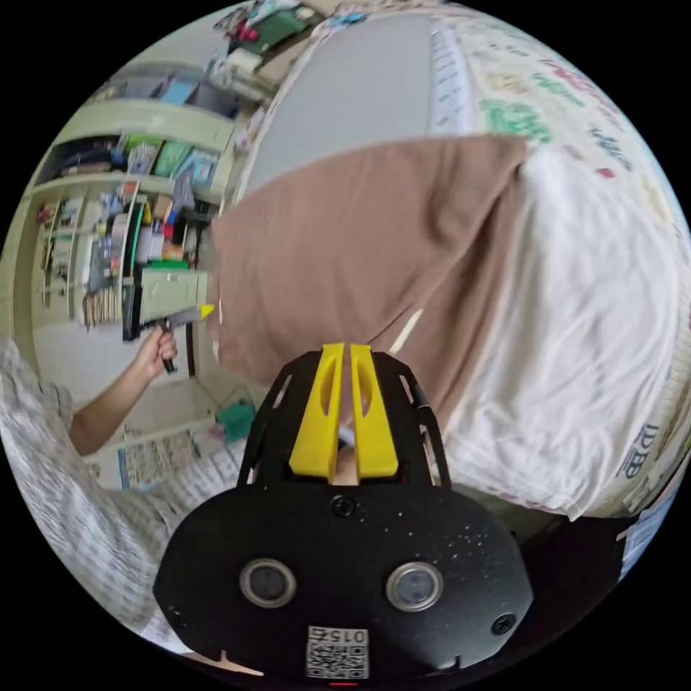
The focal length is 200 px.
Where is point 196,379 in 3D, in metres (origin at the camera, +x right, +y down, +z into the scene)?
(-2.431, 0.454, 2.756)

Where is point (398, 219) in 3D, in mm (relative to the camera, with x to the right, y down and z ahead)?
(74, -182, 236)

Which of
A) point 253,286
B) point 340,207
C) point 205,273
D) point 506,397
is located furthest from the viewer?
point 205,273

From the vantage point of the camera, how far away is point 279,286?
0.367m

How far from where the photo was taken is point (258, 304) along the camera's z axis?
1.341 ft

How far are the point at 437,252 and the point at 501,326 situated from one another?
0.406ft

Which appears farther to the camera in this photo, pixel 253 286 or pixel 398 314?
pixel 253 286

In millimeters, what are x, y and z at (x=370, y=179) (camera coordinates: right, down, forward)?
(39, -260, 236)

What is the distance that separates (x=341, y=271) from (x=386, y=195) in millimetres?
135

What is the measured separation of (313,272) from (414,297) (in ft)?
0.572

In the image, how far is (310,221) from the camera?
311 mm

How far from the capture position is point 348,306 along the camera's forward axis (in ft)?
1.008

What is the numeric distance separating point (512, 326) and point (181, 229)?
3.343 metres

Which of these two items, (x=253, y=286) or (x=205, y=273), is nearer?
(x=253, y=286)

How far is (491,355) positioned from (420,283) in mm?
130

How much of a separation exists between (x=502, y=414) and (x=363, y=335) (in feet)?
0.752

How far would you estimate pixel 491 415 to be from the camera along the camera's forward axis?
21.7 cm

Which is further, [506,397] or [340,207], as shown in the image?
[340,207]

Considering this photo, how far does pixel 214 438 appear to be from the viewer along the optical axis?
1.839m

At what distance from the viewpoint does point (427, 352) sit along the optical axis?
0.827 ft

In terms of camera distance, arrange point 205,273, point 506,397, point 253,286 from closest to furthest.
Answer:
point 506,397
point 253,286
point 205,273

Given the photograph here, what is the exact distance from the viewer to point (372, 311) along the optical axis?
0.288 m

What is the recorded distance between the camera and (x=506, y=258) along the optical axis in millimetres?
176
